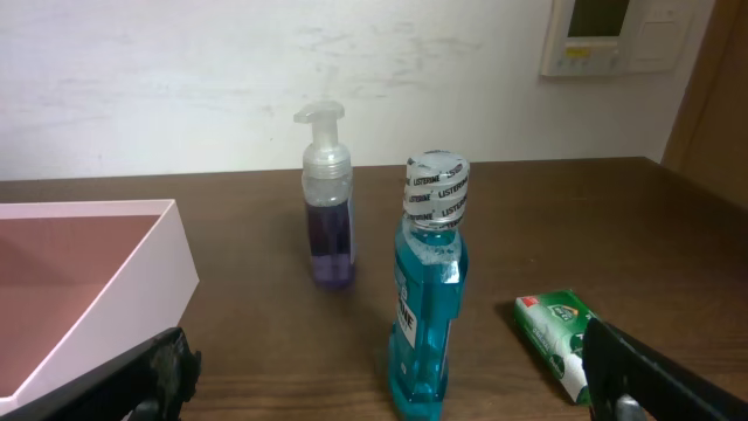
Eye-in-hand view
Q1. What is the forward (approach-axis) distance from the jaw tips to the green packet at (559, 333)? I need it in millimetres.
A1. 144 mm

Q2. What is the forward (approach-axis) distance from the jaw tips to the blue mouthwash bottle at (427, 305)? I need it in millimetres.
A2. 86 mm

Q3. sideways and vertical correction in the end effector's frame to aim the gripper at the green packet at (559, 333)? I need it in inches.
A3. 5.4 in right, 5.0 in down

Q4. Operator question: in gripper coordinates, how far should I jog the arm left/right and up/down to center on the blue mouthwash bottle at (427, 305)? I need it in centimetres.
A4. 2.9 cm right, 5.5 cm down

